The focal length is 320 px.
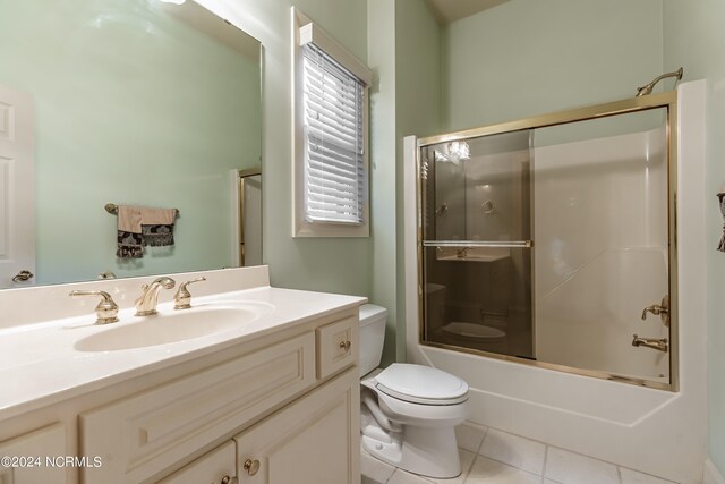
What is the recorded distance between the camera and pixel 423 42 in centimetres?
239

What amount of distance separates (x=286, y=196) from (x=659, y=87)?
7.86 feet

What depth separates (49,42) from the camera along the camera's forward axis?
87 cm

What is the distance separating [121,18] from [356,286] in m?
1.54

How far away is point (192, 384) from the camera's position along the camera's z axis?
0.61 meters

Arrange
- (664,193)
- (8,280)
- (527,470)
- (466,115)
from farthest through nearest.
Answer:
1. (466,115)
2. (664,193)
3. (527,470)
4. (8,280)

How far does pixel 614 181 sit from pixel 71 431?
272cm

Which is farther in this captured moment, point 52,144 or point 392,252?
point 392,252

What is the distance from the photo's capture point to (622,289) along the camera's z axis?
2.01 meters

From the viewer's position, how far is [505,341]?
6.73ft

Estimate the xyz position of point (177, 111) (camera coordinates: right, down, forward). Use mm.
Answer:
(-662, -465, 1154)

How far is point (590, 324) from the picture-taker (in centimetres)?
212

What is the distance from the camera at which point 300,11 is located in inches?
62.5

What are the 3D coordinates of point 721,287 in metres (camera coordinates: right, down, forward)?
(1.36, 0.17, 1.23)

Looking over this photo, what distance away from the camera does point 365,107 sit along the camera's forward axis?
6.68 feet

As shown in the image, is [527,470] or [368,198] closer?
[527,470]

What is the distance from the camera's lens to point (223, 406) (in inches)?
26.4

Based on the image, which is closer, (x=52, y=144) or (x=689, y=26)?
(x=52, y=144)

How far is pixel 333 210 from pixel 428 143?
0.79 meters

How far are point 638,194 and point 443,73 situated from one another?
5.57ft

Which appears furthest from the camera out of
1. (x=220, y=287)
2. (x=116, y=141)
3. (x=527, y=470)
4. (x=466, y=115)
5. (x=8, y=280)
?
(x=466, y=115)

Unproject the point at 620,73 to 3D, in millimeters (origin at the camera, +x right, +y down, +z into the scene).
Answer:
(1701, -1114, 2133)

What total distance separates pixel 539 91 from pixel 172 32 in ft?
7.78
